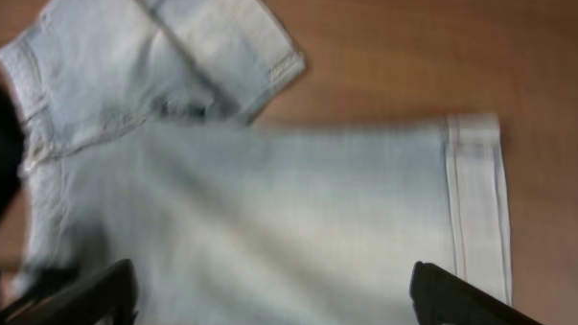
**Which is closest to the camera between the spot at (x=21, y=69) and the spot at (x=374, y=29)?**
the spot at (x=374, y=29)

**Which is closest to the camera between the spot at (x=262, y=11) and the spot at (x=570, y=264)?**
the spot at (x=570, y=264)

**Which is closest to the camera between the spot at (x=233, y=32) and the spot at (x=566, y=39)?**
the spot at (x=566, y=39)

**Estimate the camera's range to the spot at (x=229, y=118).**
31.6cm

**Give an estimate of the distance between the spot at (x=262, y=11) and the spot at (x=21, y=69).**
35.6cm

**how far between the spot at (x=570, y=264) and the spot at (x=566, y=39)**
16.7cm

